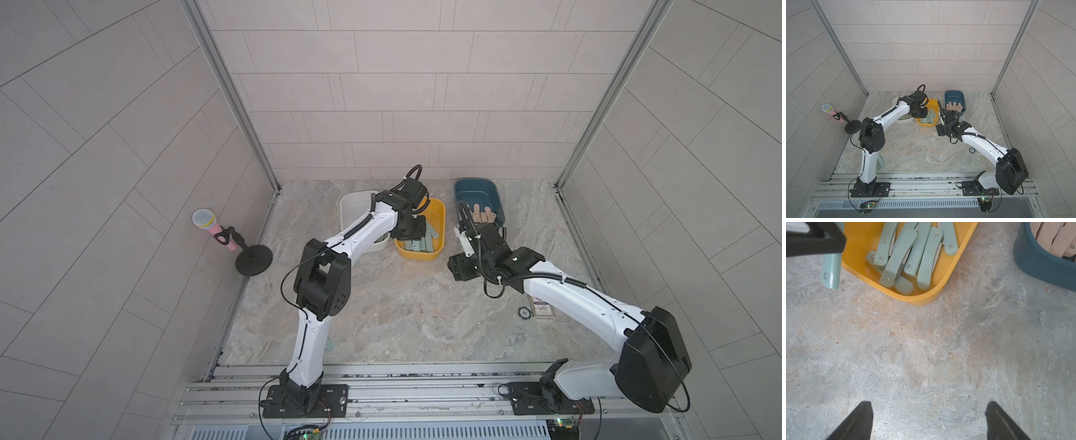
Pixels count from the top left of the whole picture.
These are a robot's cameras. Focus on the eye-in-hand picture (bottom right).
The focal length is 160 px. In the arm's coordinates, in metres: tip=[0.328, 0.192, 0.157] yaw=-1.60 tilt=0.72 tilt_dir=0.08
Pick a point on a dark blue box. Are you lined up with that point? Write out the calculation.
Dark blue box: pixel (1053, 271)
Spot straight below the gripper: (938, 379)
Gap right in the image ≈ 0.150 m
Gap up in the image ≈ 0.127 m
Image right, in the arm's axes = (cos(yaw), sin(yaw)) = (cos(-1.60), sin(-1.60)) = (-0.029, -1.000)
Image up, in the arm's axes = (-sin(yaw), cos(yaw)) = (1.000, -0.029)
Move = gap right × image right + gap up × image up = 0.150 × (-0.029, -1.000) + 0.127 × (1.000, -0.029) = (0.123, -0.154) m
Target = tip + move = (0.328, 0.192) + (0.123, -0.154) = (0.451, 0.038) m
Length of the move = √(0.123² + (-0.154)²) = 0.197 m
Lined up (within 0.02 m)? 0.197 ≥ 0.02, so no
